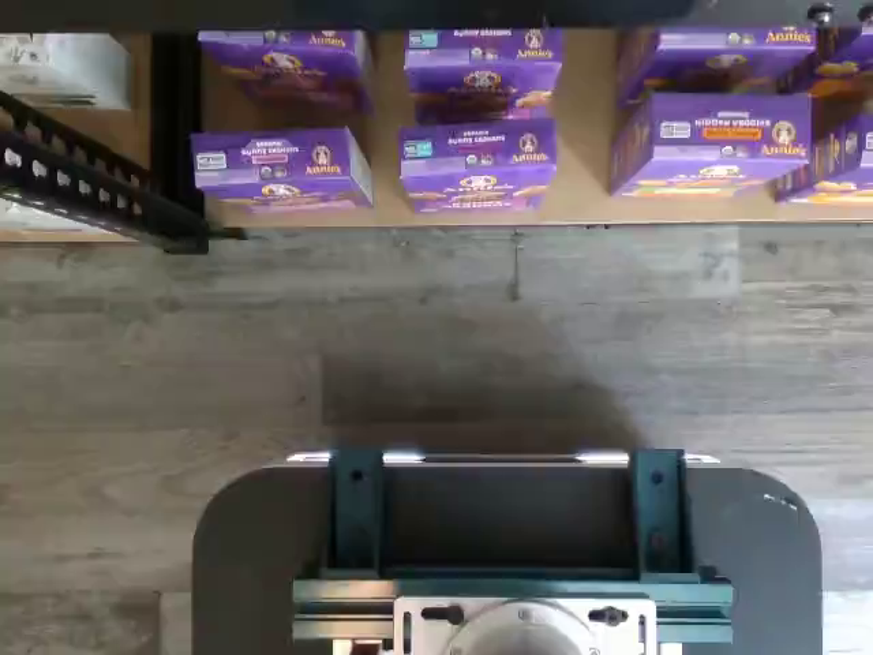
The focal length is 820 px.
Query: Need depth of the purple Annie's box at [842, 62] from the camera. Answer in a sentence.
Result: The z-distance from the camera to the purple Annie's box at [842, 62] is 77 cm.
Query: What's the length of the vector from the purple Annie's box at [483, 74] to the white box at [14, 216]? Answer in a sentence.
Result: The distance of the purple Annie's box at [483, 74] from the white box at [14, 216] is about 49 cm.
